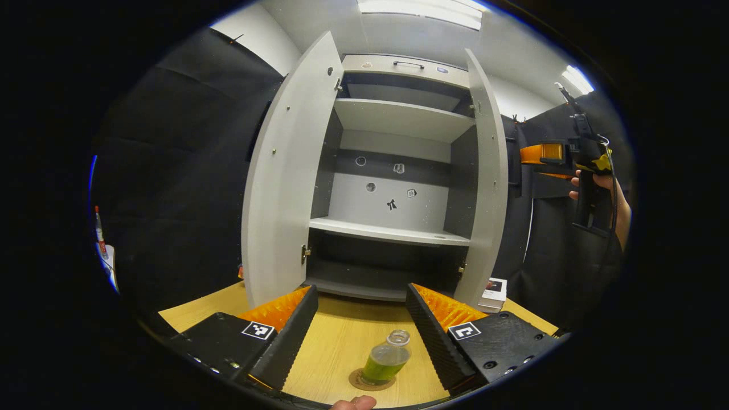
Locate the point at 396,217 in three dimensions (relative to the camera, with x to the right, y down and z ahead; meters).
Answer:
(0.131, 0.049, 0.714)

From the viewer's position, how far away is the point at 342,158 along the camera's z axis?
71.4cm

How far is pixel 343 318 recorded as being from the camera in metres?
0.447

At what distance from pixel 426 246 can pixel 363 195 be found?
1.131 ft

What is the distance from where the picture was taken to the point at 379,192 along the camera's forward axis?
71.2 centimetres

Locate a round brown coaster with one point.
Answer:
(361,385)

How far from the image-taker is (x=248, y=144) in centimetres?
80.8

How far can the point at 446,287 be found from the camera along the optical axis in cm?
49.0

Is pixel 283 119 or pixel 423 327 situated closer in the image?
pixel 423 327

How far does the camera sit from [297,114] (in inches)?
11.16

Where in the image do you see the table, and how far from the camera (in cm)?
(341,336), 35.1 cm

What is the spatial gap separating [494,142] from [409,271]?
57.9cm

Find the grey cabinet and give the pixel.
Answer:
(398,171)

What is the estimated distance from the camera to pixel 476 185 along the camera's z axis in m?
0.446

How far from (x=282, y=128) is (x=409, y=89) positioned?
56.3 cm

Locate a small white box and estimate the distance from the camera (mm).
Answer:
(494,289), 416 mm

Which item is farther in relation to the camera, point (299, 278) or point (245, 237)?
point (299, 278)

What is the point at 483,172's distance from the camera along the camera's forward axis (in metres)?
0.408

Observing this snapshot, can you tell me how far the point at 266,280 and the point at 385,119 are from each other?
2.129 ft

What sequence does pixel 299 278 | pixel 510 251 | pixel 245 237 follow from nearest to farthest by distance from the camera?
pixel 245 237
pixel 299 278
pixel 510 251

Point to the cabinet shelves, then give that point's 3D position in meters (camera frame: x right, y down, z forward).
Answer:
(393,233), at (0.078, 0.077, 0.462)

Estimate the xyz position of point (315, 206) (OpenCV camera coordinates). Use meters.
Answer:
(-0.143, 0.000, 0.522)

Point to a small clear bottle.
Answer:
(386,357)
